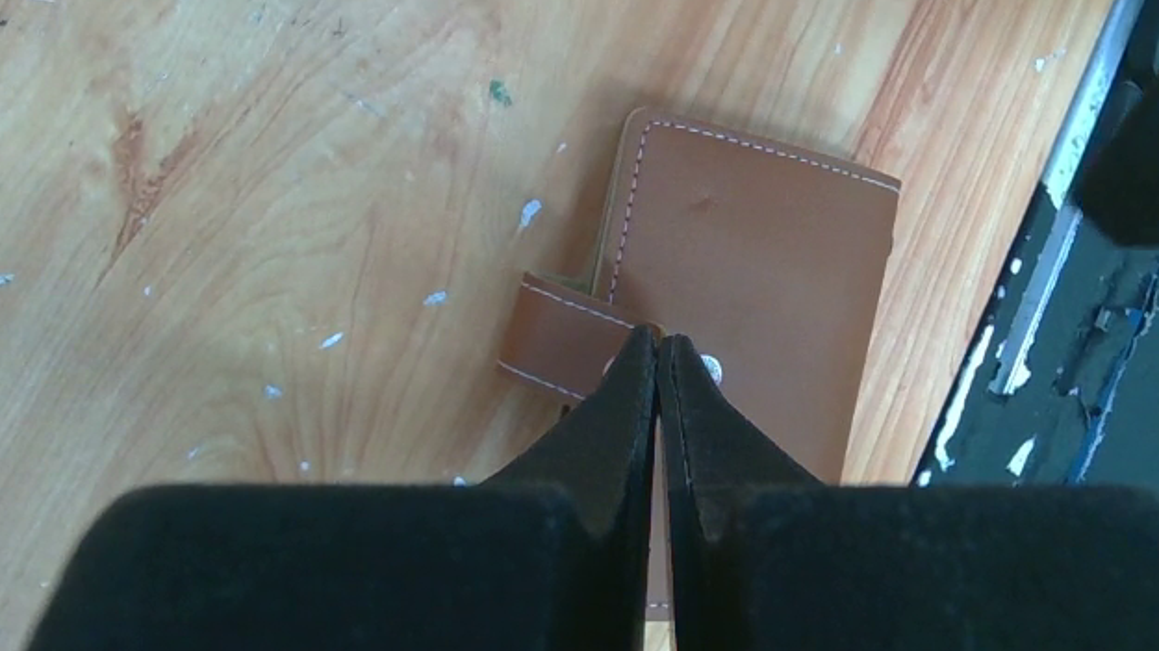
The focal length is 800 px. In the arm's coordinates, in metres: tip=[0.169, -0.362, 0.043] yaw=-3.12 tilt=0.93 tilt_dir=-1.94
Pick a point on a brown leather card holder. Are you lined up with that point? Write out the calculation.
Brown leather card holder: at (748, 221)
Going straight down, the gripper lands at: (595, 320)
Error right in the picture ~ 0.026 m
Error up in the picture ~ 0.022 m
Picture right, in the arm's axes = (cos(yaw), sin(yaw)) = (cos(-3.12), sin(-3.12)) = (-1.000, -0.022)
Picture up, in the arm's axes = (-sin(yaw), cos(yaw)) = (0.022, -1.000)
Move = error right * picture right + error up * picture up = 0.026 * (-1.000, -0.022) + 0.022 * (0.022, -1.000) = (-0.026, -0.023) m
Target = tip + move = (0.169, -0.362) + (-0.026, -0.023) = (0.143, -0.385) m
Length of the move = sqrt((-0.026)**2 + (-0.023)**2) = 0.035 m
Lined up (within 0.02 m)? 0.035 >= 0.02, so no
